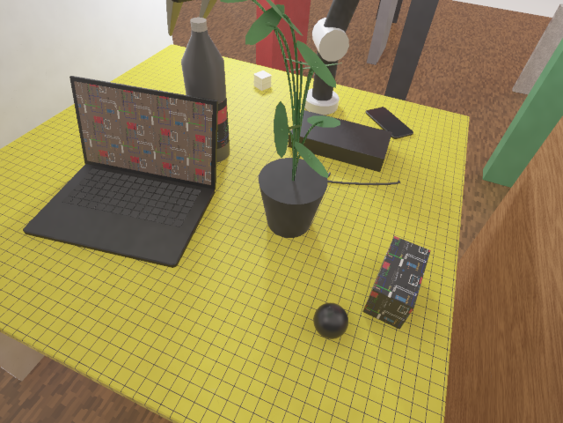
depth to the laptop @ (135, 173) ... 0.81 m
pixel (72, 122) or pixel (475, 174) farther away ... pixel (475, 174)
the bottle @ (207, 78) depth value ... 0.72 m
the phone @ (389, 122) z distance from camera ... 1.02 m
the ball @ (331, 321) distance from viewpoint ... 0.55 m
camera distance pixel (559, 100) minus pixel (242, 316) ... 0.99 m
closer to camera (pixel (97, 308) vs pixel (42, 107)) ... pixel (97, 308)
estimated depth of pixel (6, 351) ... 1.07 m
